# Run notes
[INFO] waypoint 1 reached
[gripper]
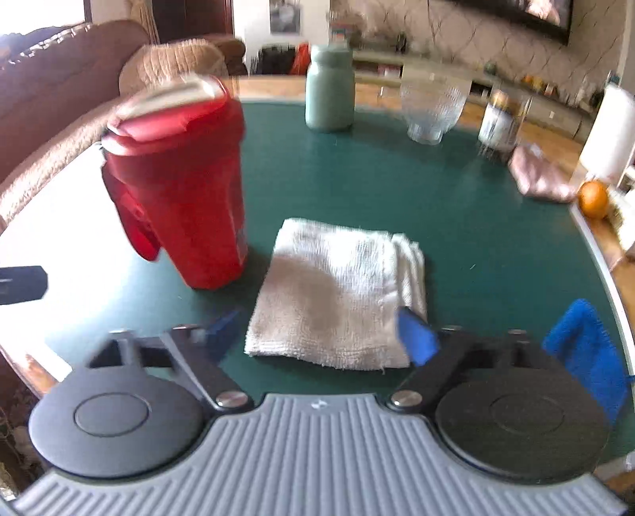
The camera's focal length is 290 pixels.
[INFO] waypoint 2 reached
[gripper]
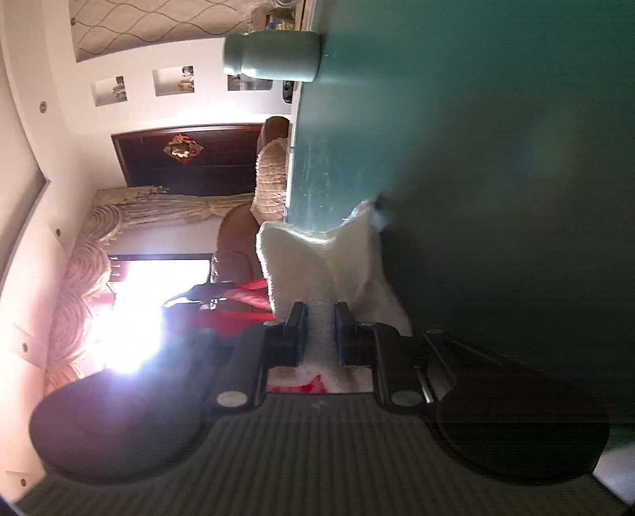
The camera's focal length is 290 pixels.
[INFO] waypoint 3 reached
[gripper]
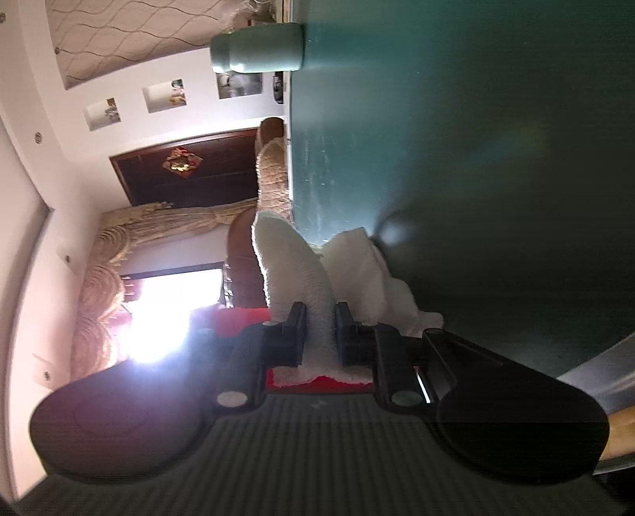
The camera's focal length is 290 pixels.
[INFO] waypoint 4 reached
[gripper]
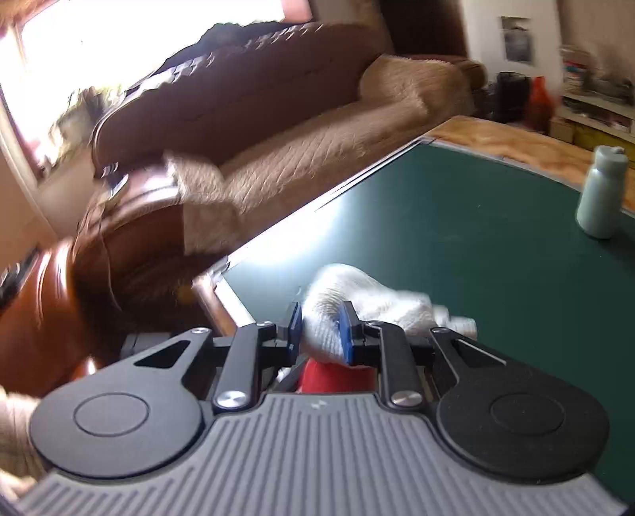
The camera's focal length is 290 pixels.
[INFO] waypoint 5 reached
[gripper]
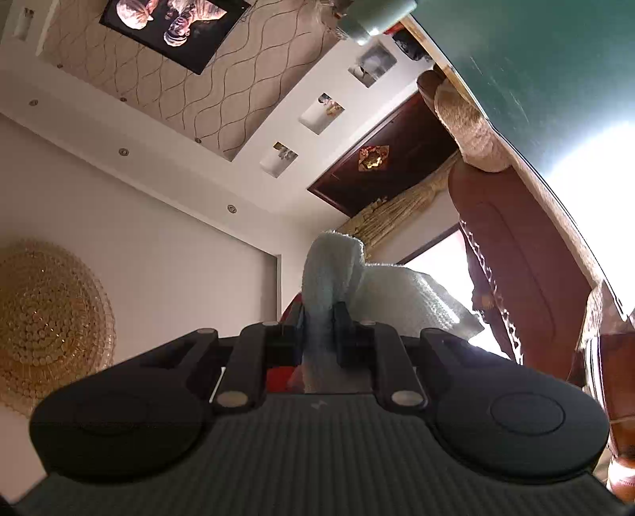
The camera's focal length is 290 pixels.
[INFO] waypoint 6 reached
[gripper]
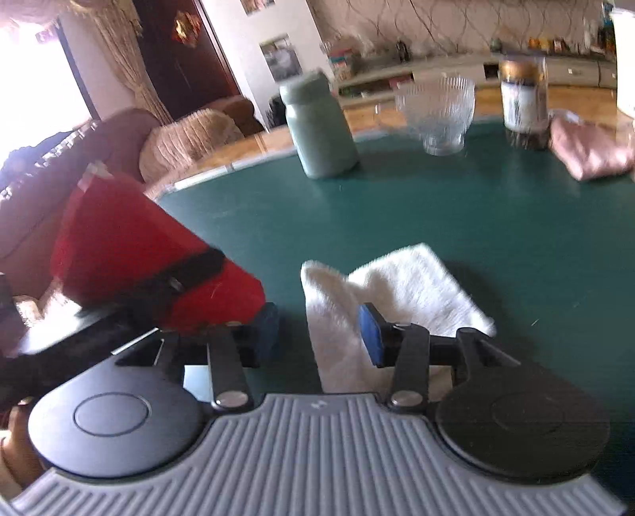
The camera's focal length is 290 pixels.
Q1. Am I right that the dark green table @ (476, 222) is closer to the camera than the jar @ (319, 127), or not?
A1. Yep.

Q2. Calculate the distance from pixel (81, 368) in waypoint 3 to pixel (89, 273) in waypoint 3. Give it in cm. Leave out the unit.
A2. 99.1

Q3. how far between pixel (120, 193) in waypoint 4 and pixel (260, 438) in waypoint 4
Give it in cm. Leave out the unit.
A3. 93.5

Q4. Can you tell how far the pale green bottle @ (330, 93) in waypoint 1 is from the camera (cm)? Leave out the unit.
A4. 42.7

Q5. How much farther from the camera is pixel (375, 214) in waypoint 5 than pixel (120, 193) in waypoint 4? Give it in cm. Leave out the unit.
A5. 259.8

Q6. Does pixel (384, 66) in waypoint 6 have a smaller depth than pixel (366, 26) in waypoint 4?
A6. Nope.

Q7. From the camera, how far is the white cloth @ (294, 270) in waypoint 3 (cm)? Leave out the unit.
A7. 13.2

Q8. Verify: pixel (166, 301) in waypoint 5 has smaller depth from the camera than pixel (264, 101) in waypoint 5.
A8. Yep.

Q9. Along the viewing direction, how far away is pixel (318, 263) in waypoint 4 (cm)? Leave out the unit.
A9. 45.9

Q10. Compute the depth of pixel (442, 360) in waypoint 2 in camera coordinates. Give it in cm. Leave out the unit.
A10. 6.9

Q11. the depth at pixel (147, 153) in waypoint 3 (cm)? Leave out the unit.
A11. 249.7

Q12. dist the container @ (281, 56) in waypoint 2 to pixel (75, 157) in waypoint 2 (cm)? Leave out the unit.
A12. 318.7

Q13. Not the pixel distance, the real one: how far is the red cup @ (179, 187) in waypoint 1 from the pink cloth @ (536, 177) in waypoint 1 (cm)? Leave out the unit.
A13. 49.9

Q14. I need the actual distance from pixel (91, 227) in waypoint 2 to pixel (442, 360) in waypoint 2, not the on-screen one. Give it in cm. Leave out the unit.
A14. 336.8

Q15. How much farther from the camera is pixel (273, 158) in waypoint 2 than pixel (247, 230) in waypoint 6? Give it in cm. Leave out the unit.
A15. 104.5

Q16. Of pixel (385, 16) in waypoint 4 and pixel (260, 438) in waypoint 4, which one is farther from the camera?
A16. pixel (385, 16) in waypoint 4

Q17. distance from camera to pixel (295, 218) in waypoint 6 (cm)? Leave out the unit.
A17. 41.6

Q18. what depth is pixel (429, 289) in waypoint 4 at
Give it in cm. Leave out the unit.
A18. 36.9

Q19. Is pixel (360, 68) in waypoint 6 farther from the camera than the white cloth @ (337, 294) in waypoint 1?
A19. Yep.

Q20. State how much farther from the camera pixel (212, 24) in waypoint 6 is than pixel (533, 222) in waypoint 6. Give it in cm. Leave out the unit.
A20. 164.7

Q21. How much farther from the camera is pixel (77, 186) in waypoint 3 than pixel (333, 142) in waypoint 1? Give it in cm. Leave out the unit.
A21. 183.9

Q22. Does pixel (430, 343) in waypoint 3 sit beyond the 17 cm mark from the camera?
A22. Nope.

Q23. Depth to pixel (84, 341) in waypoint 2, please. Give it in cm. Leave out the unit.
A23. 183.4

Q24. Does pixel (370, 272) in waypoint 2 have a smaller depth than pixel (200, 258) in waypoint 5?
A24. Yep.

